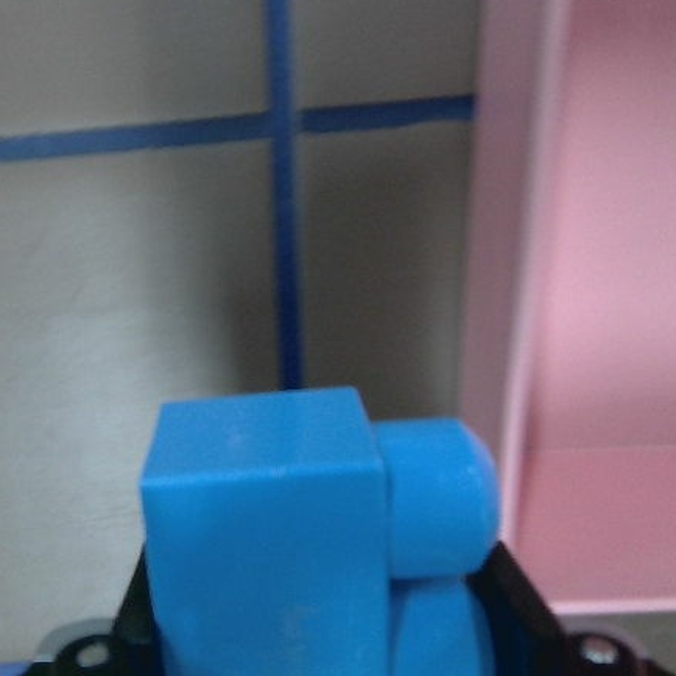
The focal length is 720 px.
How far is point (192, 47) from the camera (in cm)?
29.1
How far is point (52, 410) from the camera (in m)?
0.322
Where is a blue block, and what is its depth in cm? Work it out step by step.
Location: (262, 486)
Edges: (146, 539), (386, 531)
Size in the image = √((386 - 146)² + (539 - 531)²) = 240 px
True size ≈ 3.8 cm
Depth = focal length × true size / size in the image = 720 × 3.8 / 240 = 11.4 cm
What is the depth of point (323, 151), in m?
0.298
